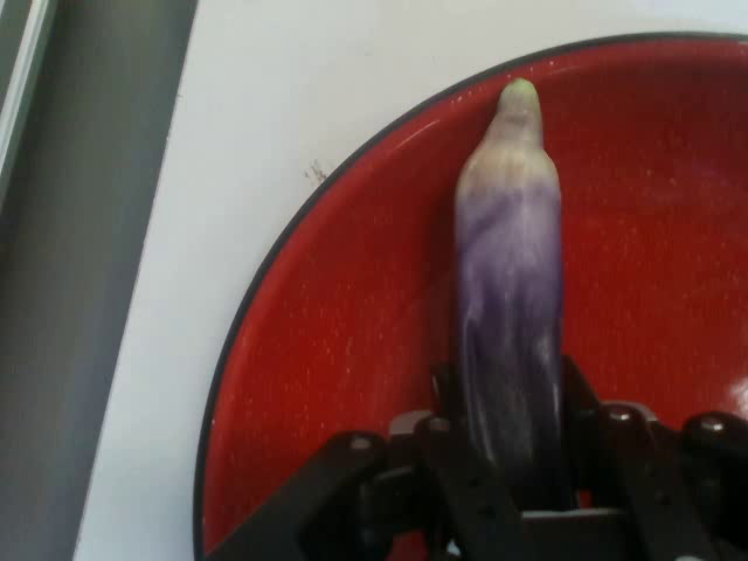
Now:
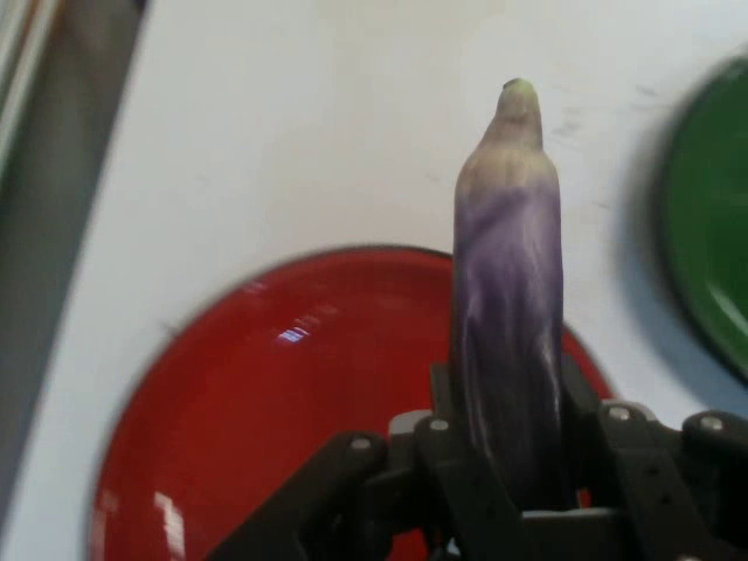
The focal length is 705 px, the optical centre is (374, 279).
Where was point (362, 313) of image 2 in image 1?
[662, 165]
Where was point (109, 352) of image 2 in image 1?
[240, 217]
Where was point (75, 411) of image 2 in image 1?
[192, 303]
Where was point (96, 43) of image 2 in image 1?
out of view
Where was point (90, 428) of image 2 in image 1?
[215, 329]
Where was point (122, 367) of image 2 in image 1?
[260, 240]
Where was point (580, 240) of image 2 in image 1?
out of view
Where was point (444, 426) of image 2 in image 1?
on the gripper
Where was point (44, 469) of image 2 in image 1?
[148, 386]
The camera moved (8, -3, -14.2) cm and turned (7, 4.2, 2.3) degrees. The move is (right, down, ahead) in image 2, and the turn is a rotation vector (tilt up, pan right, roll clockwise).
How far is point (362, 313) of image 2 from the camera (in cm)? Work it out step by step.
Same point in image 1: (662, 165)
Lens distortion: small
Corrected for the turn = (662, 165) rotated by (-7, -4.2, -2.3) degrees = (597, 244)
Shift in x = 597 - 362 = 235 px
Pixels from centre = 597 - 374 = 223 px
Depth = (focal length * move right - pixels from centre * move ahead) / shift = (705 * 8 - 223 * (-14.2)) / 235 = (5640 - (-3166.6)) / 235 = 8806.6 / 235 = 37.5 cm
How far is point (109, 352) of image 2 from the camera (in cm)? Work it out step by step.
Same point in image 1: (240, 217)
Lens distortion: small
Corrected for the turn = (240, 217) rotated by (-7, -4.2, -2.3) degrees = (185, 310)
Shift in x = 185 - 109 = 76 px
Pixels from centre = 185 - 374 = -189 px
Depth = (focal length * move right - pixels from centre * move ahead) / shift = (705 * 8 - (-189) * (-14.2)) / 76 = (5640 - 2683.8) / 76 = 2956.2 / 76 = 38.9 cm
